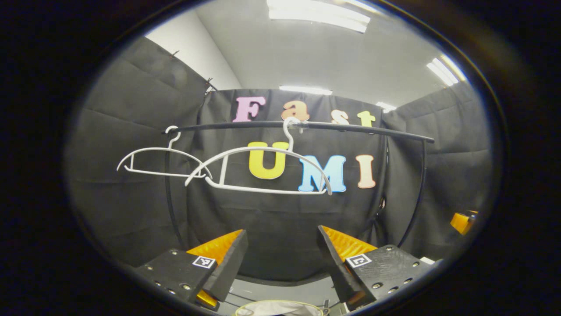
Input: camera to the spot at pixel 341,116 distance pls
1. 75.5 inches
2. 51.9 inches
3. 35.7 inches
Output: 2.
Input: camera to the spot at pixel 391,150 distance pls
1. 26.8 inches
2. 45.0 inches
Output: 2.
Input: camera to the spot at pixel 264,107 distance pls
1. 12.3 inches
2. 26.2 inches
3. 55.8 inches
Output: 3.
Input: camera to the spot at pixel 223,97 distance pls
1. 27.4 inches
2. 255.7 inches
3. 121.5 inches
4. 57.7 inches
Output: 4.
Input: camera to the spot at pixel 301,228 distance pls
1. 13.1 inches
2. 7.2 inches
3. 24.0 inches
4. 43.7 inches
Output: 4.
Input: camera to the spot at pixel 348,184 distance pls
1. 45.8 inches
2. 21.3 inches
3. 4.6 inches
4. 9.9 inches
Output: 1.
